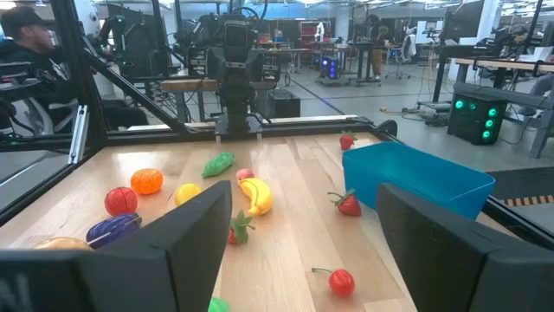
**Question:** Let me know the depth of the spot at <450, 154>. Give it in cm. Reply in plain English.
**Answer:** I'd estimate 279.8 cm.

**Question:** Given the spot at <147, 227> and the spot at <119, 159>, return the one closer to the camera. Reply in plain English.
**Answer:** It looks like the spot at <147, 227> is nearer.

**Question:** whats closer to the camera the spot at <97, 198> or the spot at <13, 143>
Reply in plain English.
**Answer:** Closer: the spot at <97, 198>

